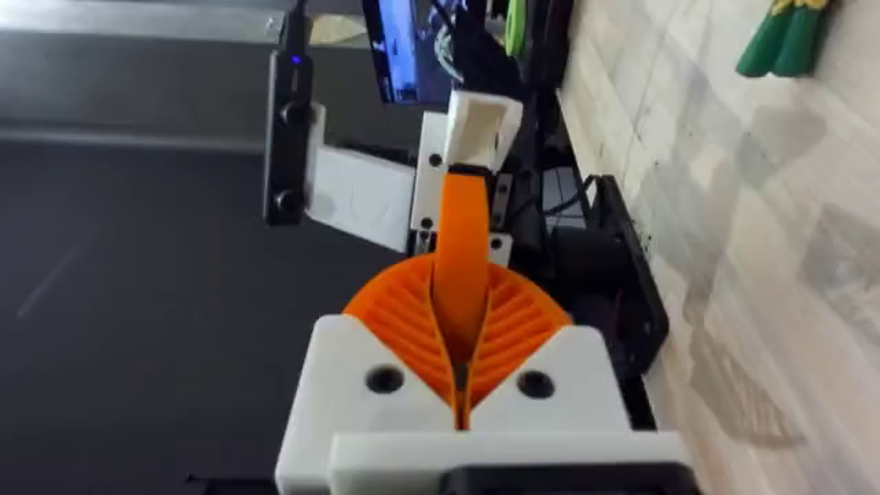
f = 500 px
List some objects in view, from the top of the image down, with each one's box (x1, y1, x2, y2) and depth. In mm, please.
1. bright green object: [737, 0, 828, 77], 240 mm
2. computer monitor: [363, 0, 465, 104], 1562 mm

